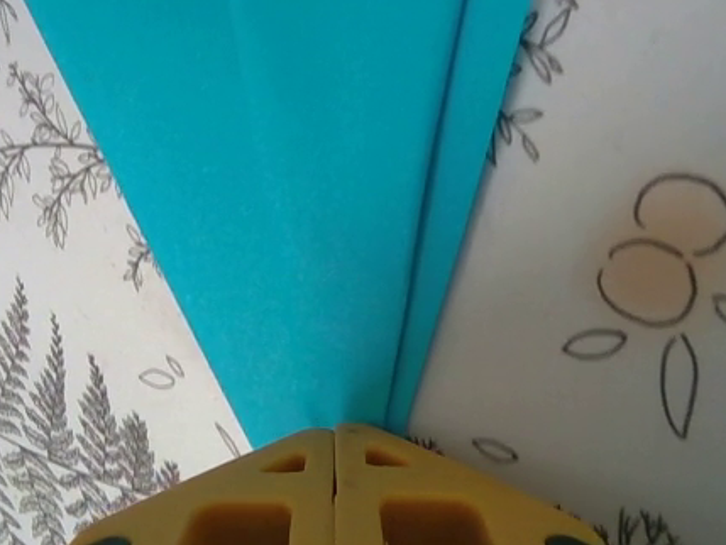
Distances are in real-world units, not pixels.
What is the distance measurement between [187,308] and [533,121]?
6.3 centimetres

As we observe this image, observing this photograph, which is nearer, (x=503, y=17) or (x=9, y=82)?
(x=503, y=17)

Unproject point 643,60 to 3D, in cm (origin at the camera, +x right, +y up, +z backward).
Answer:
(2.8, 2.1, -6.5)

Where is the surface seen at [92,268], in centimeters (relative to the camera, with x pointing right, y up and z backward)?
(-5.0, 0.1, -12.2)

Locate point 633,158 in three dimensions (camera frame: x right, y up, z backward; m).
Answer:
(0.027, 0.012, -0.068)

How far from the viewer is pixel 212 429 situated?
0.374 feet

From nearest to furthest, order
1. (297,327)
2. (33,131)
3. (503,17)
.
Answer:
1. (503,17)
2. (297,327)
3. (33,131)

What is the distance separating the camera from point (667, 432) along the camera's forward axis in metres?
0.07

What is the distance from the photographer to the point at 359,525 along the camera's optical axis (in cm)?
6.8

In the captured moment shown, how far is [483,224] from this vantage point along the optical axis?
0.257 feet

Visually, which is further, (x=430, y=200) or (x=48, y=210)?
(x=48, y=210)

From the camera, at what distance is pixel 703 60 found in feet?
0.20

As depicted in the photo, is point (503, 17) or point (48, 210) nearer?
point (503, 17)

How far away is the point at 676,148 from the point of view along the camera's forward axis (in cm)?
6.6

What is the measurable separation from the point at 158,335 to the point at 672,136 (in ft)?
0.28

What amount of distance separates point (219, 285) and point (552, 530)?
5.8 cm

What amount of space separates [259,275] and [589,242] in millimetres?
46

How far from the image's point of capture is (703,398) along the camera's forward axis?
71 millimetres

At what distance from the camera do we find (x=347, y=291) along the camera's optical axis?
0.09m

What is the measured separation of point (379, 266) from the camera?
3.36 inches

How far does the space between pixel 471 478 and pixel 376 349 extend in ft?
0.07

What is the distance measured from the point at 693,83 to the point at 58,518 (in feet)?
0.50

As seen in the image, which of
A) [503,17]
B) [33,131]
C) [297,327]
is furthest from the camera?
[33,131]
